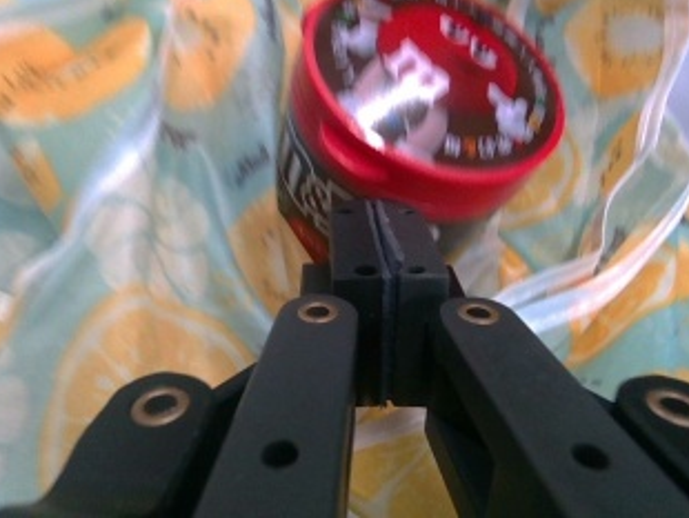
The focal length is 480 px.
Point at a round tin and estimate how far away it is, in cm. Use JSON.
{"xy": [425, 116], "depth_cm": 9.9}
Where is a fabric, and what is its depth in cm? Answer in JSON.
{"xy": [87, 256], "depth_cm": 10.1}
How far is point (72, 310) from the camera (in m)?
0.097
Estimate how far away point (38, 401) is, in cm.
9.1
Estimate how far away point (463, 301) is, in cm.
7.9
